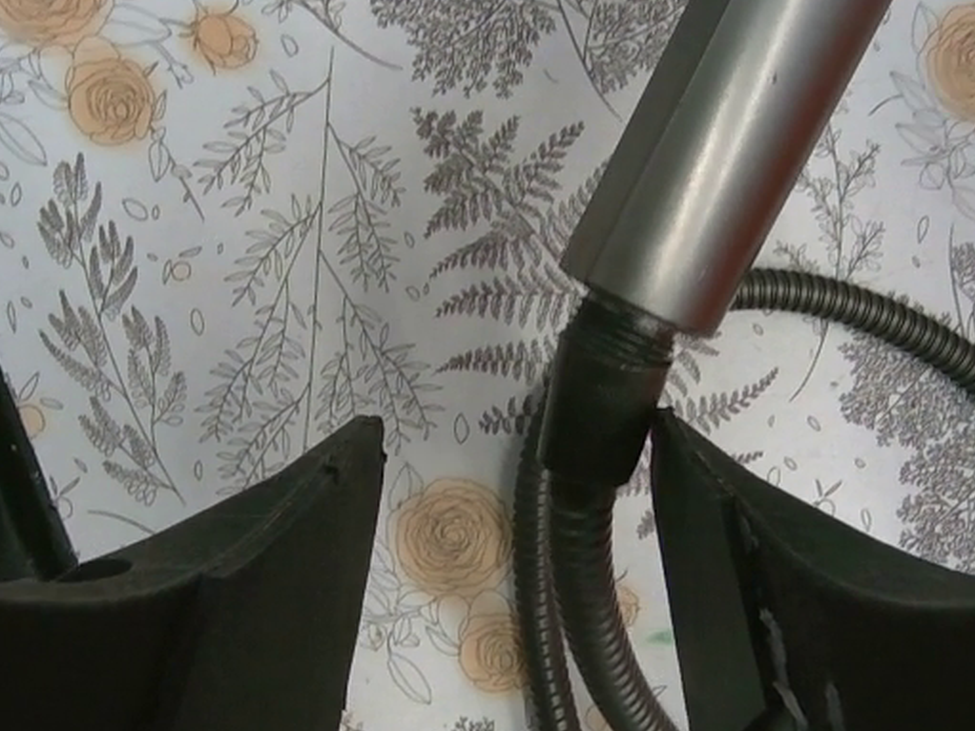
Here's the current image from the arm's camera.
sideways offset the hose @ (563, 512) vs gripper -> 10mm right.
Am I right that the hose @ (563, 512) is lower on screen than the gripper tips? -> Yes.
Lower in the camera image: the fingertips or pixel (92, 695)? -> Pixel (92, 695).
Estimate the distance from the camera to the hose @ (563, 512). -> 150mm.
